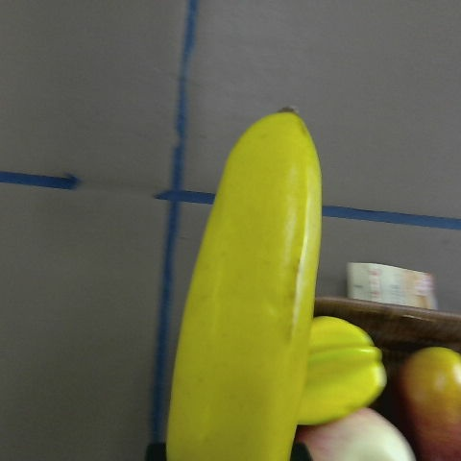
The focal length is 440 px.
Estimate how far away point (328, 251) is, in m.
0.395
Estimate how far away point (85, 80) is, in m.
0.416
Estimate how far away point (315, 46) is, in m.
0.425
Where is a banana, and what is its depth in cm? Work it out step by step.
Position in the image: (245, 330)
Edges: (192, 280), (313, 296)
Span in the image = sqrt((313 - 192)^2 + (296 - 280)^2) = 122 px
Real span: about 3.7 cm
Distance from the camera = focal length * real span / span in the image = 440 * 3.7 / 122 = 13.3 cm
